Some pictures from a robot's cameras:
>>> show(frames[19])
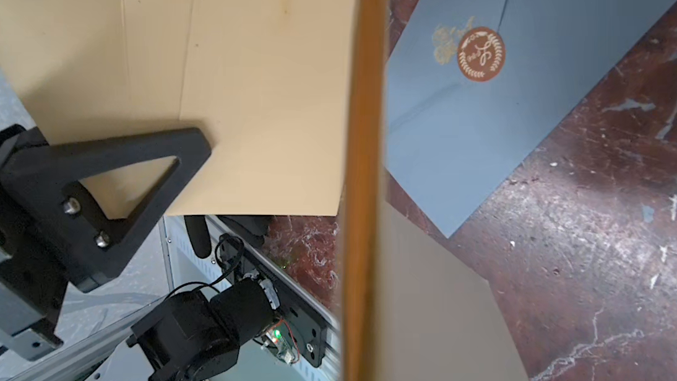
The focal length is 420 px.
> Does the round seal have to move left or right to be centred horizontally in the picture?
Left.
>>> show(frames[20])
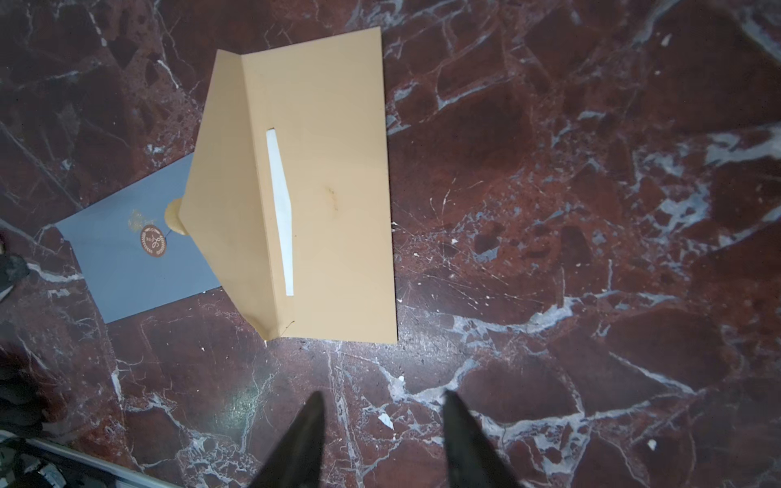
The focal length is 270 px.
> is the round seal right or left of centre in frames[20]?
Left.
